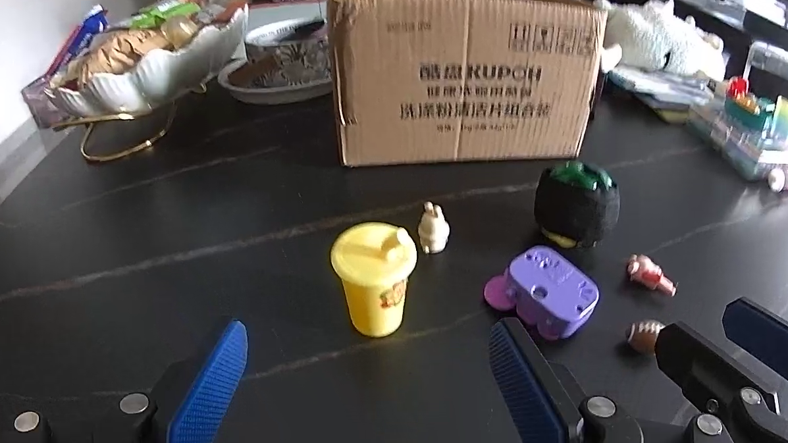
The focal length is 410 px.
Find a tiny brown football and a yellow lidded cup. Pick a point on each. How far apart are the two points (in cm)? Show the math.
Tiny brown football: pixel (646, 336), depth: about 18.9 cm
Yellow lidded cup: pixel (374, 279), depth: about 19.1 cm
Difference in the image plane: about 16.5 cm
Depth difference = 19.1 - 18.9 = 0.2 cm
Straight-line distance = sqrt(difference in the image plane^2 + depth difference^2) = sqrt(16.5^2 + 0.2^2) = 16.5 cm
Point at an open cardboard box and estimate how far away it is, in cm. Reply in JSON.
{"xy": [465, 75], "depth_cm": 30.5}
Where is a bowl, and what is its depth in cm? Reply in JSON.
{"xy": [284, 72], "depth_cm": 48.3}
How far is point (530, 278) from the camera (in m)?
0.22
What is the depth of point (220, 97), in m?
0.53
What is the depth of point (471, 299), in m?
0.24
